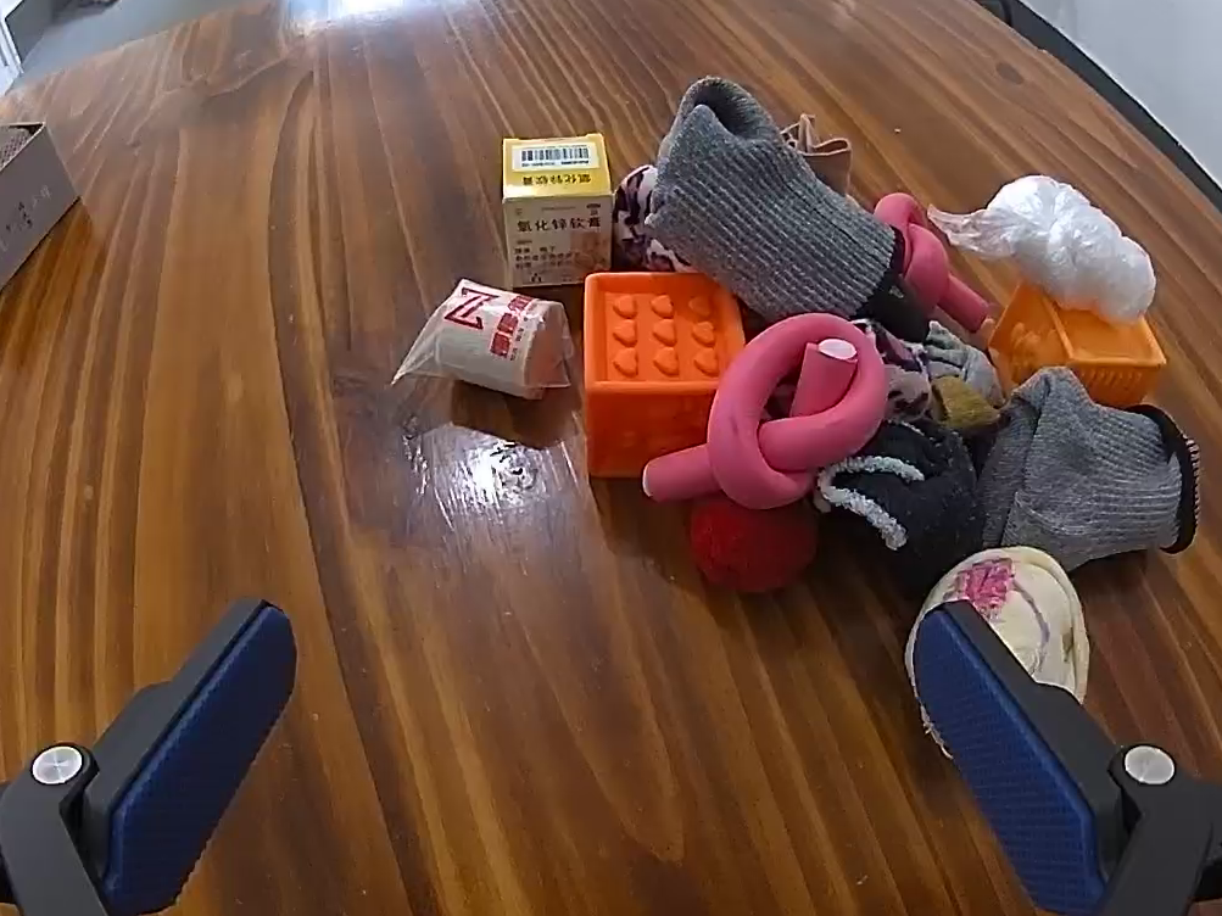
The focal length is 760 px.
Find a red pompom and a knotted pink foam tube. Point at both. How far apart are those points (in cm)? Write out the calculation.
Red pompom: at (755, 552), depth ≈ 21.4 cm
Knotted pink foam tube: at (762, 458), depth ≈ 20.4 cm
Offset in the image plane ≈ 2.9 cm
Depth offset = 21.4 − 20.4 = 1.0 cm
Total distance = √(offset in the image plane² + depth offset²) = √(2.9² + 1.0²) = 3.1 cm
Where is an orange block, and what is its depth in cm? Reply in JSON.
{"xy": [1121, 359], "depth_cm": 23.8}
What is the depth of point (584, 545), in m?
0.247
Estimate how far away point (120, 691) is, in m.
0.204
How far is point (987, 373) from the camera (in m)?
0.253
